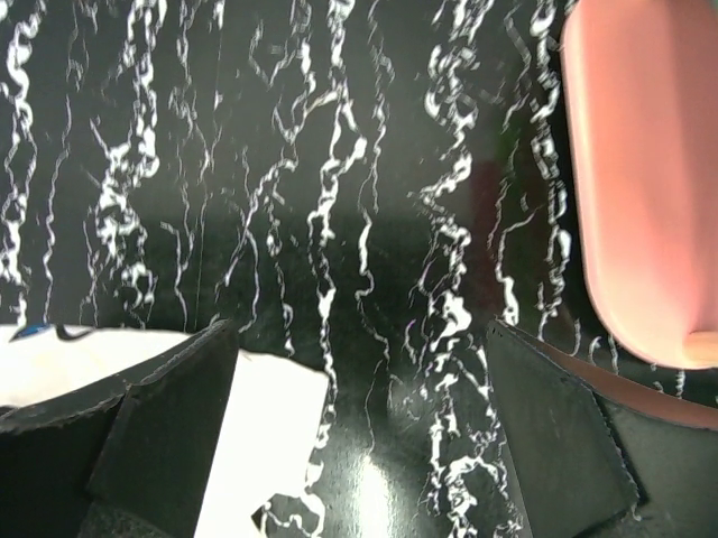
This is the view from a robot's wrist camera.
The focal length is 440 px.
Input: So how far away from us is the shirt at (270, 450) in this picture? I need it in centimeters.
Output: approx. 40.8 centimeters
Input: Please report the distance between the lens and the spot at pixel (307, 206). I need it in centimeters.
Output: approx. 44.2 centimeters
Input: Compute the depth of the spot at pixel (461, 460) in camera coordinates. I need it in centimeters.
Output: approx. 40.5 centimeters
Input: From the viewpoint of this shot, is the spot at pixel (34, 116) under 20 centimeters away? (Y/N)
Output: N
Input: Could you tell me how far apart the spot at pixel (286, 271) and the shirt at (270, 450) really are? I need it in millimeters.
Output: approx. 169 millimeters
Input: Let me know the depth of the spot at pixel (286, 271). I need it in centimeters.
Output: approx. 43.3 centimeters
